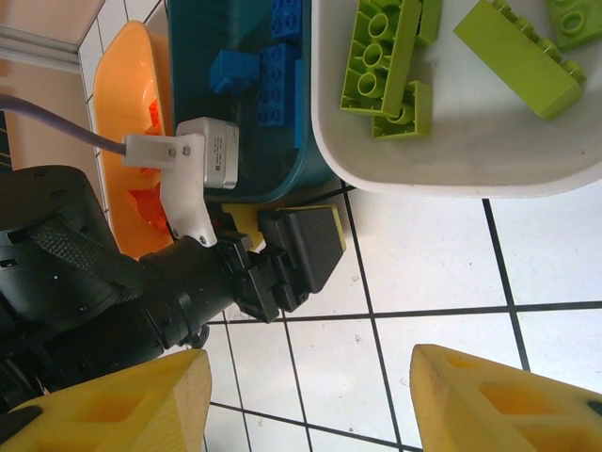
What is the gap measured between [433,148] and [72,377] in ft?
0.79

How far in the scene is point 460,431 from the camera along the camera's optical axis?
0.07 m

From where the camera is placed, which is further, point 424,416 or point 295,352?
point 295,352

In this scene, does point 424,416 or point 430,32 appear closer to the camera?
point 424,416

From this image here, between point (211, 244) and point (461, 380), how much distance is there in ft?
0.60

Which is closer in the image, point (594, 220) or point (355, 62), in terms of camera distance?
point (594, 220)

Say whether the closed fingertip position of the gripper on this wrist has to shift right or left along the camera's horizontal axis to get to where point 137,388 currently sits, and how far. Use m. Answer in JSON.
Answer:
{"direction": "left", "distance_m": 0.033}

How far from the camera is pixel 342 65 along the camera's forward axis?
0.754 ft

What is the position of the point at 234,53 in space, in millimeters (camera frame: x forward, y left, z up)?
(310, 55, 148)

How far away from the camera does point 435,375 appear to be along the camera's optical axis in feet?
0.25

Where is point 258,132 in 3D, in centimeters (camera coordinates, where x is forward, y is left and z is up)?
(35.2, 4.0, 9.3)

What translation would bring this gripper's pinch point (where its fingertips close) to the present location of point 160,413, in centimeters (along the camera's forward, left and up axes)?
(-2.9, 2.6, 0.2)

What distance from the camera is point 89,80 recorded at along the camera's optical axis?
639 millimetres

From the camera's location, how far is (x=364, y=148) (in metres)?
0.24

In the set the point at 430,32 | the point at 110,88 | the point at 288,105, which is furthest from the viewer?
the point at 110,88

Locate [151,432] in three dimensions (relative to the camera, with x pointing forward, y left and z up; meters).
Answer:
(0.061, 0.025, -0.034)

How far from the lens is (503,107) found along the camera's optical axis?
0.21 meters

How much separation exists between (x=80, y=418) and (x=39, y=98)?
2.588 ft

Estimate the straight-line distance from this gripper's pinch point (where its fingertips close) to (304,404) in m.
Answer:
0.28

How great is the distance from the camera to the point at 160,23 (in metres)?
0.46

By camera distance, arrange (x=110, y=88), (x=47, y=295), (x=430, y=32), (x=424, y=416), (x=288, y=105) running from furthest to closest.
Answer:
(x=110, y=88) > (x=288, y=105) > (x=430, y=32) > (x=47, y=295) > (x=424, y=416)

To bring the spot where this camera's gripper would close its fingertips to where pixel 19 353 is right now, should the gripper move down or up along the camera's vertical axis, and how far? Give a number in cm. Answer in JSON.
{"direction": "down", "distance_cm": 2.2}

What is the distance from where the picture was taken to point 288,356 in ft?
1.17

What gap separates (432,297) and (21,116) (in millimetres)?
736

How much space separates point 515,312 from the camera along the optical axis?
0.712ft

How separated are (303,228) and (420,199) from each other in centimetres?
8.4

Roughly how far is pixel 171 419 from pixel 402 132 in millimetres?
209
